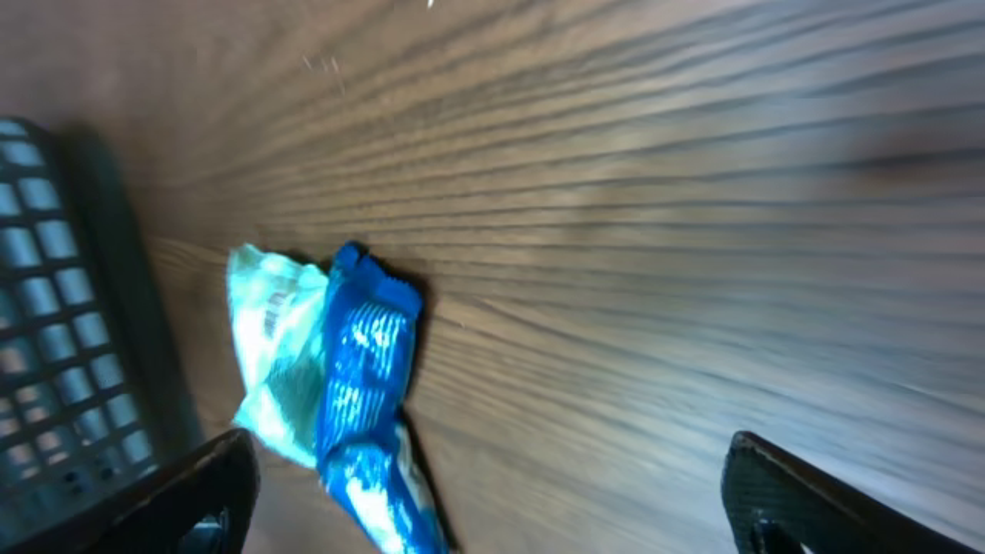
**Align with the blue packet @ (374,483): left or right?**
left

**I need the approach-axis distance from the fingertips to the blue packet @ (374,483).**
11.2 cm

